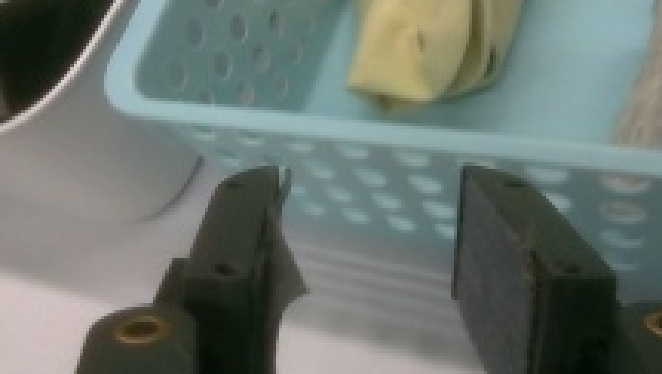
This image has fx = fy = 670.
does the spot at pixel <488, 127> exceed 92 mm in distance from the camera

yep

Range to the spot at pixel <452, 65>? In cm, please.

Roughly 20.2 cm.

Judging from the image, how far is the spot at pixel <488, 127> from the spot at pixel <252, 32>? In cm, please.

Looks like 8.5 cm.

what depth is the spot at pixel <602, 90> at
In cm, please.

Looks like 21.9 cm.

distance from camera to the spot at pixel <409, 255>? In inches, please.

The depth is 8.4 in.

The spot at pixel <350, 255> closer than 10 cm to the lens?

nope

